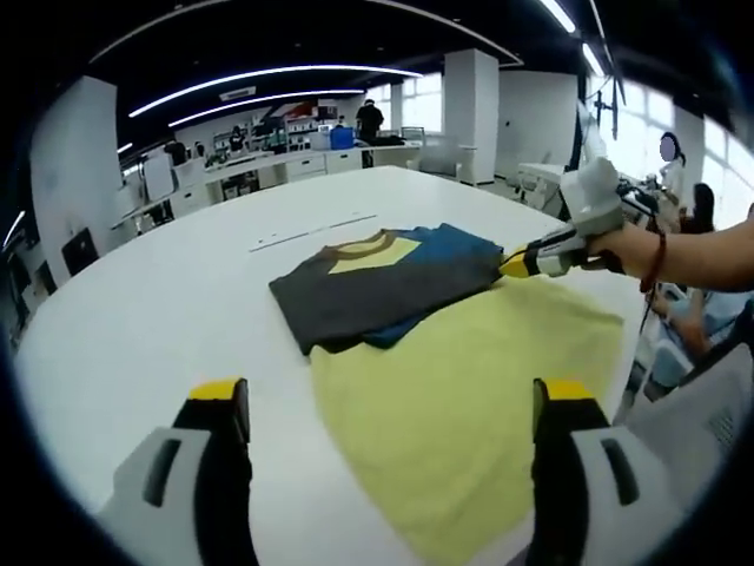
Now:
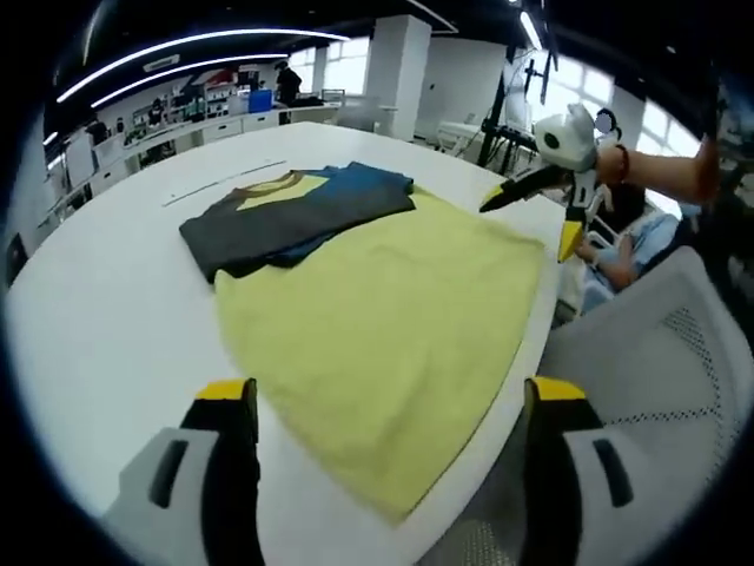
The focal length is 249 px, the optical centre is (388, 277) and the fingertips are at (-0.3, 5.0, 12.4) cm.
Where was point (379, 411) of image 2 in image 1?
[453, 489]
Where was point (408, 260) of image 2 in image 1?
[498, 346]
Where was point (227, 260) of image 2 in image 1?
[323, 335]
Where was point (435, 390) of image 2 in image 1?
[504, 475]
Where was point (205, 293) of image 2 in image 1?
[299, 363]
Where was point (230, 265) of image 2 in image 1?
[326, 341]
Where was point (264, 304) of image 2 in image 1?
[360, 386]
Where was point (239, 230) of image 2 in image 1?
[333, 299]
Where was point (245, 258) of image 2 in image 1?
[341, 335]
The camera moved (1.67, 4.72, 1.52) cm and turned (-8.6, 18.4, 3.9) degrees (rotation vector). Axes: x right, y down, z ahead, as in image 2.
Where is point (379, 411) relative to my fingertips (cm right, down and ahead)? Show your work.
In image 1: (453, 489)
Lens distortion: too large to triangulate
Depth by eye ≈ 14.1 cm
Right of the camera ≈ -0.6 cm
Down from the camera ≈ 8.4 cm
Offset = (right, down, depth) − fingertips = (-0.6, 8.4, 14.1) − (-0.3, 5.0, 12.4) = (-0.3, 3.4, 1.7) cm
Is that point where the fingertips would close? no
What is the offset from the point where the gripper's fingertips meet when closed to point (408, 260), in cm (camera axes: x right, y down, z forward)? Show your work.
In image 1: (498, 346)
Lens distortion: too large to triangulate
Depth by eye ≈ 26.0 cm
Right of the camera = (x − centre x) × depth / focal length = (408 − 388) × 26.0 / 249 = 2.1 cm
Down from the camera = (y − centre y) × depth / focal length = (260 − 277) × 26.0 / 249 = -1.8 cm
Offset = (right, down, depth) − fingertips = (2.1, -1.8, 26.0) − (-0.3, 5.0, 12.4) = (2.4, -6.8, 13.6) cm
Is that point where the fingertips would close? no
